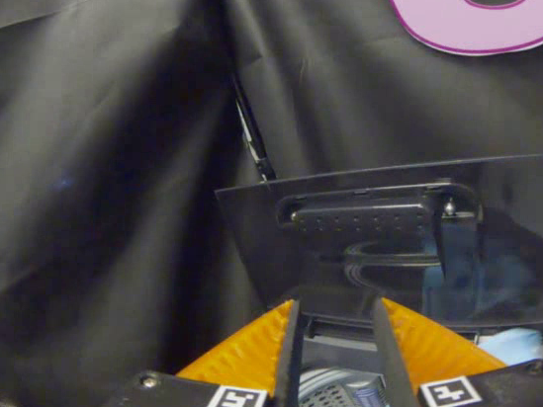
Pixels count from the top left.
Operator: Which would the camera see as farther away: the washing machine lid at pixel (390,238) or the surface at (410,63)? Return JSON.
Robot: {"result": "surface at (410,63)"}
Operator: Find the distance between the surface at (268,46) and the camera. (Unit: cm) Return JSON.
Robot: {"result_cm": 43.6}
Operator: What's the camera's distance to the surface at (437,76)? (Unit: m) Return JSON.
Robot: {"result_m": 0.362}
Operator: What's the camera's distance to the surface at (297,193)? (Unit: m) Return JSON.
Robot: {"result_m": 0.282}
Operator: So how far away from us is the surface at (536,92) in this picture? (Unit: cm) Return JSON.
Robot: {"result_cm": 28.9}
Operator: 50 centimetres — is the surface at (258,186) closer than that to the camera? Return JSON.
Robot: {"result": true}
